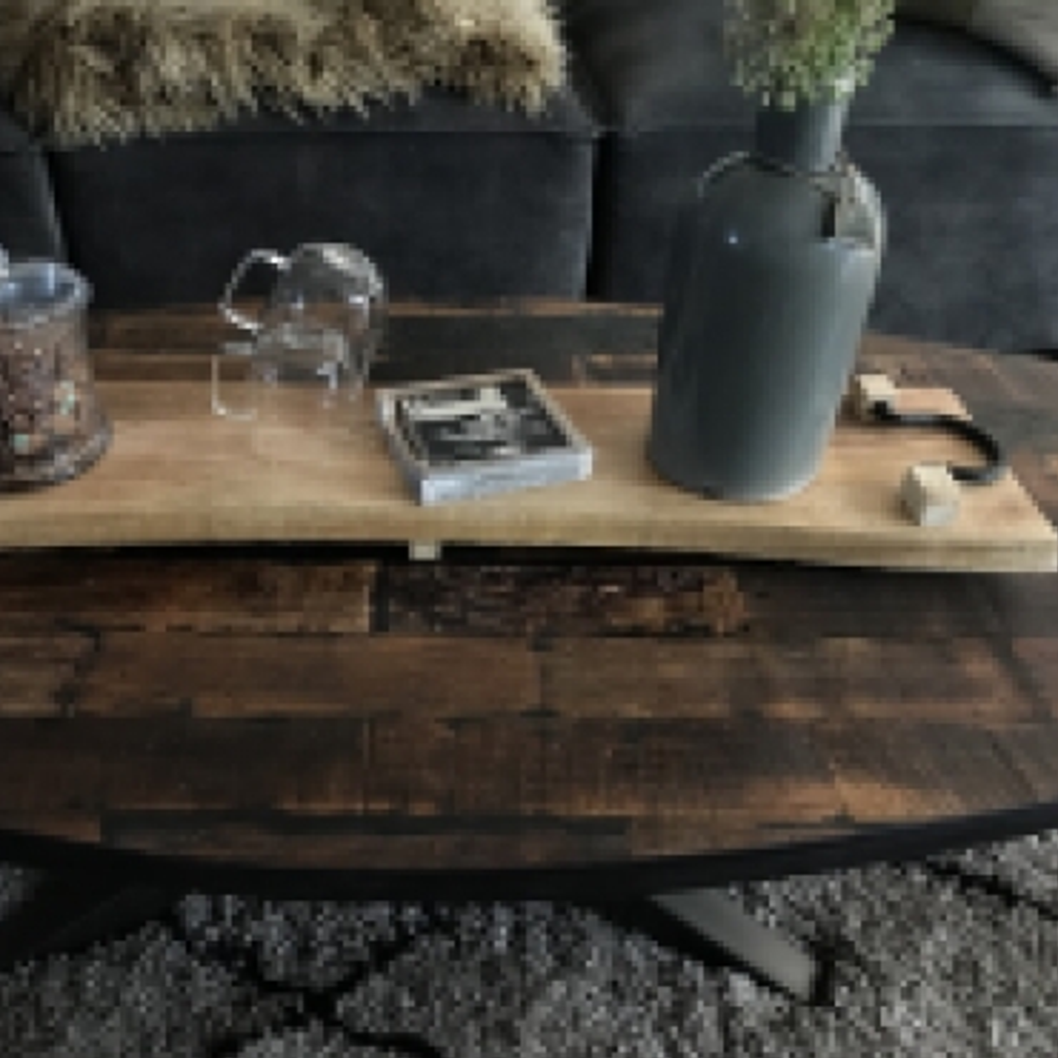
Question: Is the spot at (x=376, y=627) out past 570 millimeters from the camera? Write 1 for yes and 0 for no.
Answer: 1

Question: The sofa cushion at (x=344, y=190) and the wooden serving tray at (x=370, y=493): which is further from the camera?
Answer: The sofa cushion

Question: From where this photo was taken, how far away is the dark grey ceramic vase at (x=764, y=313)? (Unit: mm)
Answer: Around 1105 millimeters

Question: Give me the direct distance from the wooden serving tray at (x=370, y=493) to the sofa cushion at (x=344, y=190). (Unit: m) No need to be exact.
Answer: Around 0.69 meters

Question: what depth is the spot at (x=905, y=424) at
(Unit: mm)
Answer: Around 1267 millimeters

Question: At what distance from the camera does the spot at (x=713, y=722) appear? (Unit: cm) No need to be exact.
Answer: Around 105 centimeters

